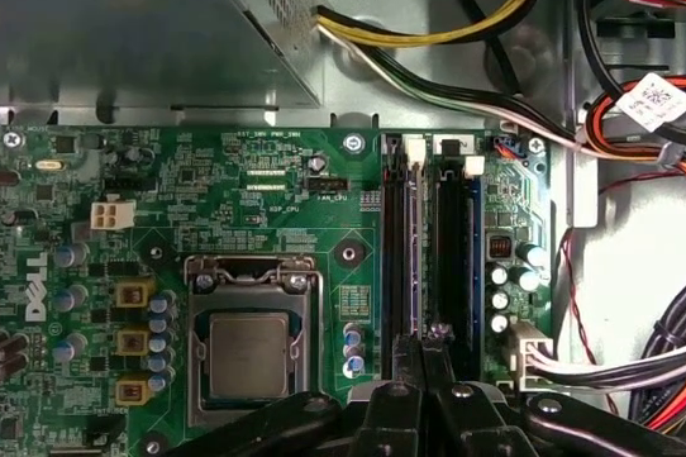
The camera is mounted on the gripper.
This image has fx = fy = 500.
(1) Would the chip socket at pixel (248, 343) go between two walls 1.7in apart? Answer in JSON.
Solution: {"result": true}
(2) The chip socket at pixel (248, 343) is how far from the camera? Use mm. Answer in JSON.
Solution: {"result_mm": 190}
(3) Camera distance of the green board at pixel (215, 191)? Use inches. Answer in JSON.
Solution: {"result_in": 7.8}
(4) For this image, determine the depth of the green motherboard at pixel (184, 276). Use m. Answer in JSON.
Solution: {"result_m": 0.193}
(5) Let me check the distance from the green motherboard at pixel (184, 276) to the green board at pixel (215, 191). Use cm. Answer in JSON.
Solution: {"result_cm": 3.5}
